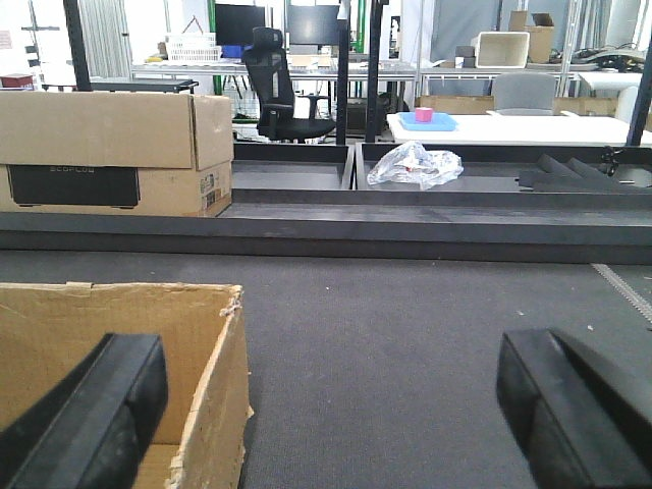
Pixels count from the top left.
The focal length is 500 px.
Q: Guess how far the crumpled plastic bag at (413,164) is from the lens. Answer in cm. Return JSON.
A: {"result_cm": 160.4}
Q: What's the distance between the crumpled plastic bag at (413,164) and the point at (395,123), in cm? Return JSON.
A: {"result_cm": 77.0}
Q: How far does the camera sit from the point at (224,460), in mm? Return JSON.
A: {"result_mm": 399}
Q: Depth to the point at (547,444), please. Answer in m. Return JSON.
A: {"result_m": 0.083}
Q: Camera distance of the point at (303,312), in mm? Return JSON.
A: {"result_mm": 779}
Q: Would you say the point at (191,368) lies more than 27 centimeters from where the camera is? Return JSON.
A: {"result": true}
